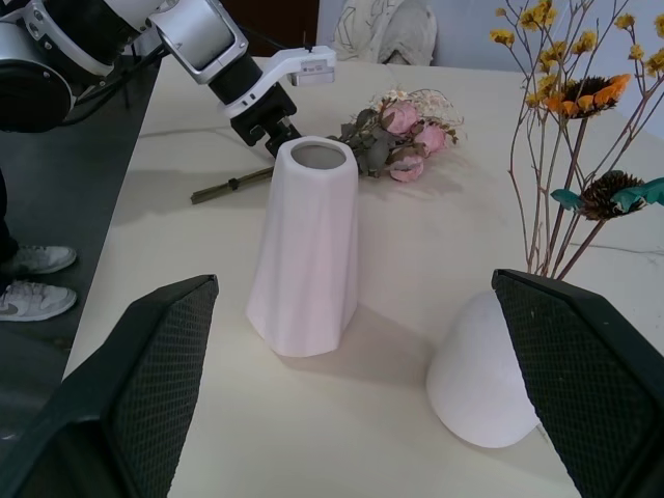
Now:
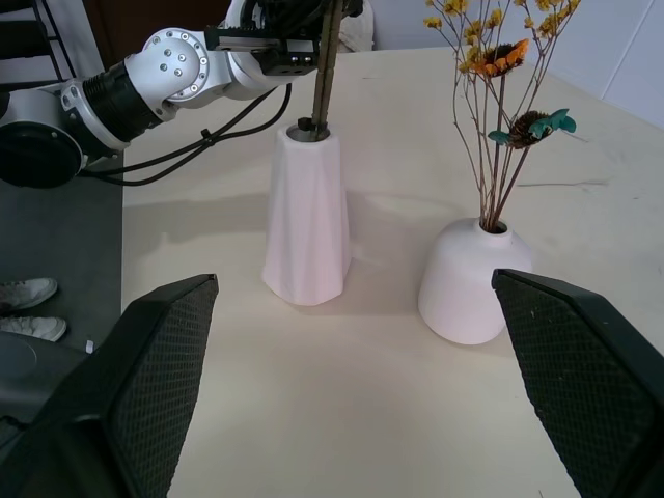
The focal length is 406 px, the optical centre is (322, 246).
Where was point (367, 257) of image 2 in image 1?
[377, 306]
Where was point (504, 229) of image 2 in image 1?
hidden
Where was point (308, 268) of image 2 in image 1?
[299, 315]
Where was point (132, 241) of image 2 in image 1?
[114, 241]
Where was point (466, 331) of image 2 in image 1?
[480, 430]
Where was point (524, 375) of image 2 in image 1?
on the gripper
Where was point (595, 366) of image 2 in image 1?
on the gripper
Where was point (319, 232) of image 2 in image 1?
[316, 277]
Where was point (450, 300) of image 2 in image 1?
[467, 388]
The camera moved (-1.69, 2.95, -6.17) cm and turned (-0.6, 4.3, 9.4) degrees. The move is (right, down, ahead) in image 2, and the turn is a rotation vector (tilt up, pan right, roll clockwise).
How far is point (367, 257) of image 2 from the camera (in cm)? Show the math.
In image 1: (377, 306)
Lens distortion: small
Without the rotation = (377, 306) rotated by (0.6, -4.3, -9.4) degrees = (355, 294)
Parallax in y = 294 - 257 = 37 px
Pixels from centre = 294 - 246 = 48 px
Depth = (focal length * move down - pixels from centre * move ahead) / parallax = (406 * 2.95 - 48 * (-6.17)) / 37 = (1197.7 - (-296.16)) / 37 = 1493.86 / 37 = 40.4 cm
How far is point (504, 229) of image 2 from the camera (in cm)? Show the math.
In image 1: hidden, so can't triangulate
Depth ~ 30.4 cm
